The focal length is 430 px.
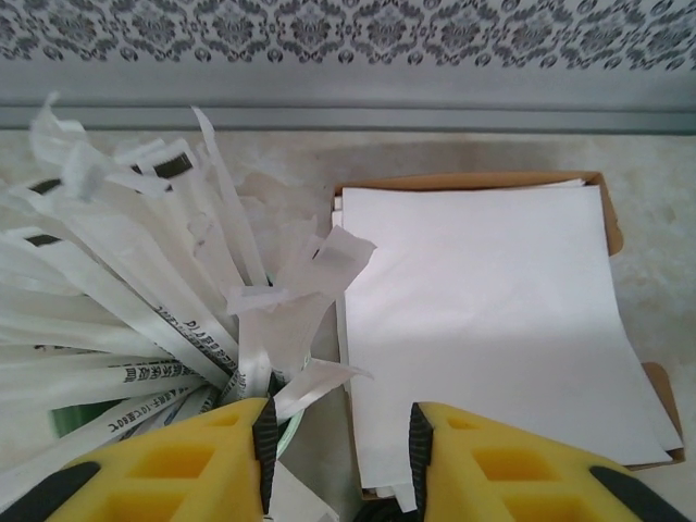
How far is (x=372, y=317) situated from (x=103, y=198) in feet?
0.676

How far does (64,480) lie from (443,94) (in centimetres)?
41.2

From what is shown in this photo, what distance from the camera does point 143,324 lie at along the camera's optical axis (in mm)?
167

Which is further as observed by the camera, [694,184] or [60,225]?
[694,184]

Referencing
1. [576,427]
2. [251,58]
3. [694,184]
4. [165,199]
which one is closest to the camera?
[165,199]

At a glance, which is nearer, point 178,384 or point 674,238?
point 178,384

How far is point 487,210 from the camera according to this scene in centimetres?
31.9

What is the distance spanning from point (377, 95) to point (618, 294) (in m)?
0.273

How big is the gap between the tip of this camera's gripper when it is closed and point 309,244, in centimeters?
5.2

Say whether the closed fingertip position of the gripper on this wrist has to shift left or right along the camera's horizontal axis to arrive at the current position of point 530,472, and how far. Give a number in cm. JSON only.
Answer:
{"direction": "right", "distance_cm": 3.0}

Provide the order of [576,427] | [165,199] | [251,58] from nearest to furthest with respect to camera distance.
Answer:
[165,199], [576,427], [251,58]

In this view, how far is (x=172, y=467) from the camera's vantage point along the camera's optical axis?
0.073m

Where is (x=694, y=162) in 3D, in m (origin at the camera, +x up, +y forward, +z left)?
(0.097, 0.401, -0.335)

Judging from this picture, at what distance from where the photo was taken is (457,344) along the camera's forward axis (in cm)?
29.1

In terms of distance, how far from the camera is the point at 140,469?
0.064 metres

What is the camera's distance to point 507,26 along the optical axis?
33.6 centimetres

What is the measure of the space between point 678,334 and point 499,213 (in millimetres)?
189

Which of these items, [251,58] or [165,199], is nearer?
[165,199]

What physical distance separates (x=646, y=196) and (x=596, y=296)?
0.485 feet

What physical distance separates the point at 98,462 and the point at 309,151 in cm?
34.2

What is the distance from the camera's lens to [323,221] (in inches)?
14.19

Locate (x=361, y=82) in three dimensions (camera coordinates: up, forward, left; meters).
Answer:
(0.165, 0.386, -0.019)

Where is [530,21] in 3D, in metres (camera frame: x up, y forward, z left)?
(0.190, 0.331, -0.148)

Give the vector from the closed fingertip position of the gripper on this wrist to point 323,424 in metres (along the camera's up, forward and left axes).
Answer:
(-0.083, 0.218, 0.013)

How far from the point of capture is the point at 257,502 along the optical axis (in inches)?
3.04

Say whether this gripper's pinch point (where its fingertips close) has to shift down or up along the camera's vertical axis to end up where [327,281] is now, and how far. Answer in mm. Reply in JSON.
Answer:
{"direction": "up", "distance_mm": 30}

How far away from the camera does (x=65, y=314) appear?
14.6 centimetres
